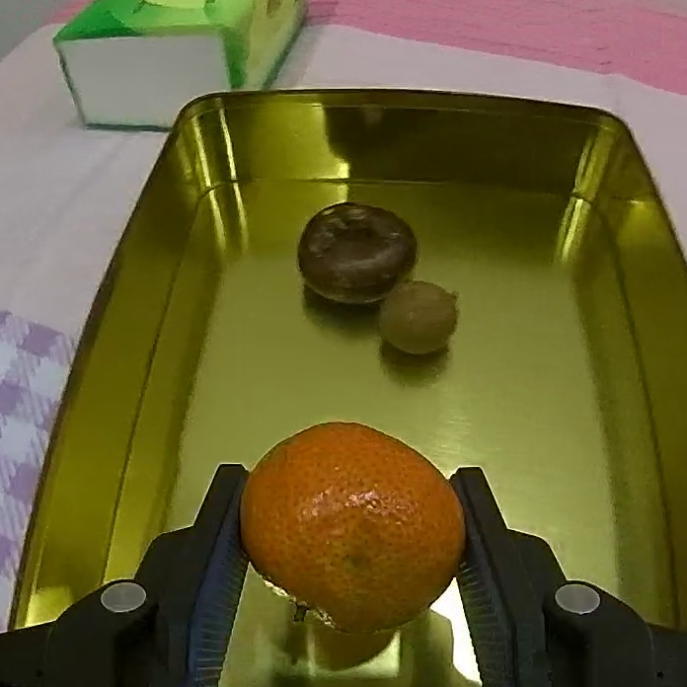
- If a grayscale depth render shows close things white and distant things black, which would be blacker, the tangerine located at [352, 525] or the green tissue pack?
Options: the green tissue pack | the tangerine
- the green tissue pack
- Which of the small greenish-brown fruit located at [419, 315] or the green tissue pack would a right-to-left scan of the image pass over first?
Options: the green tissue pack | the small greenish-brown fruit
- the small greenish-brown fruit
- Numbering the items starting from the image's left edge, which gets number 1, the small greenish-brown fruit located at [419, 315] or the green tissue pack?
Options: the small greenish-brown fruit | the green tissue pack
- the green tissue pack
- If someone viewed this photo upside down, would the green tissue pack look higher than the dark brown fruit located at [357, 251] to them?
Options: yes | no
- no
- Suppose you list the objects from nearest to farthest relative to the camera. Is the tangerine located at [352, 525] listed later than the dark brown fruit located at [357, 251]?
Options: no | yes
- no
